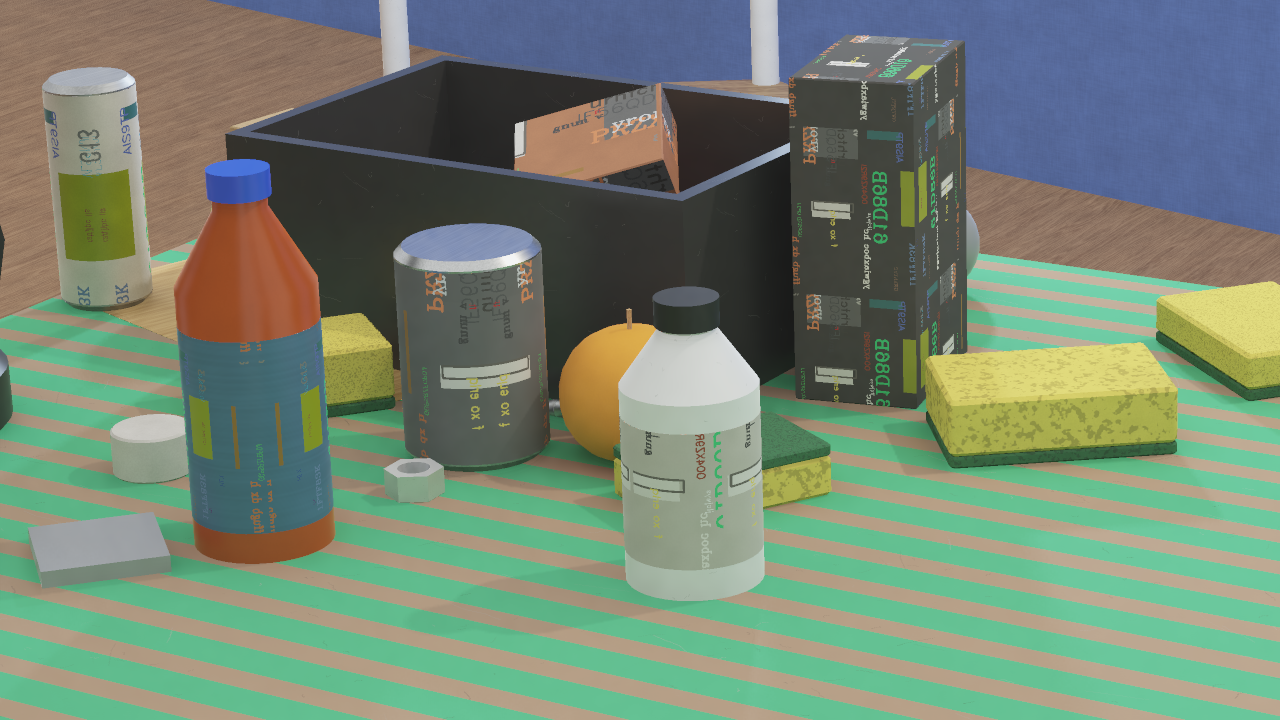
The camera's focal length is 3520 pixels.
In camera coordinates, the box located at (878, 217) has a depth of 1.80 m.
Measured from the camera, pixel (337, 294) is 1.92 m away.
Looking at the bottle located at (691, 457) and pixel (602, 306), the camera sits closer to the bottle located at (691, 457).
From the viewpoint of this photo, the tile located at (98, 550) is 1.65 m away.
